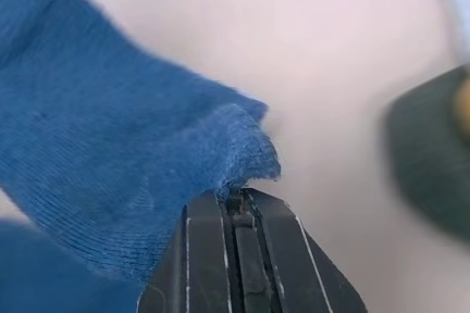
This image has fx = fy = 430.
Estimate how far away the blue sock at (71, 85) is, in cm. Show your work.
Real size ≈ 6.9 cm
Edge pixels: (4, 190), (111, 25)
Size in the image = √((111 - 4)² + (190 - 25)²) = 197 px
Distance = focal length × real size / size in the image = 430 × 6.9 / 197 = 15.1 cm
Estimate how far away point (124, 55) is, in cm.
15.4
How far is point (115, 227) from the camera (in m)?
0.12
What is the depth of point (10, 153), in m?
0.13
